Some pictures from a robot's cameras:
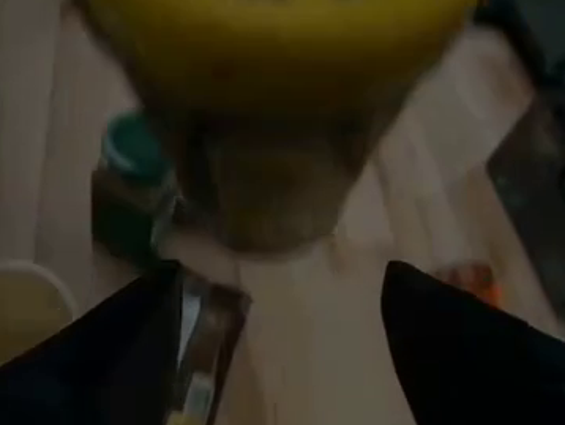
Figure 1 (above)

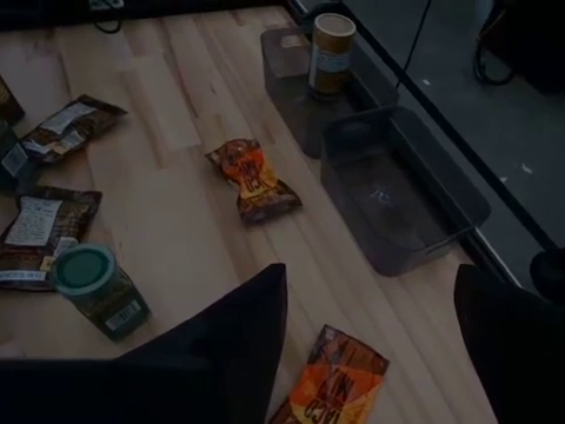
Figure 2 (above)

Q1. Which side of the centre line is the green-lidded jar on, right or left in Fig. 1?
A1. left

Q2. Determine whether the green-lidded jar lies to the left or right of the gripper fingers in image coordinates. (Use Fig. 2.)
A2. left

